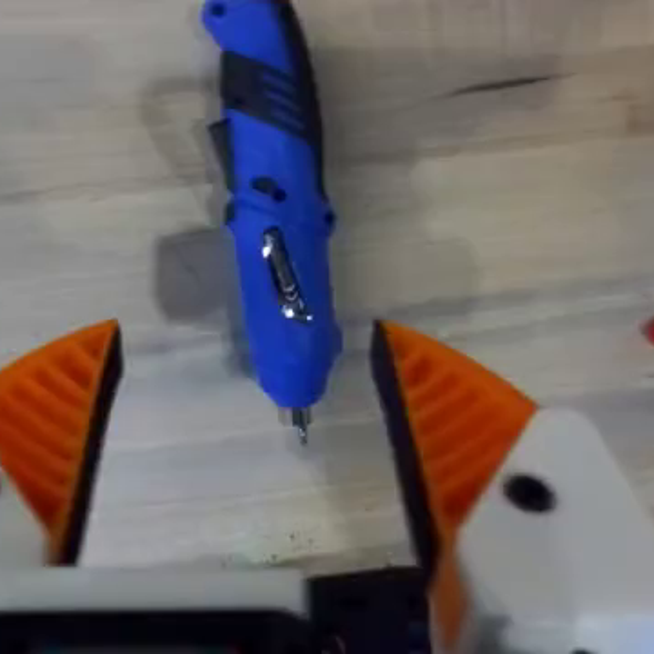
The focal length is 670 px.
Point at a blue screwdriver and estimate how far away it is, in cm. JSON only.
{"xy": [267, 129], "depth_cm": 31.2}
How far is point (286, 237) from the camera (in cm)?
32.0
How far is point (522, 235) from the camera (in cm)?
36.6
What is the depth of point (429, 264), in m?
0.368
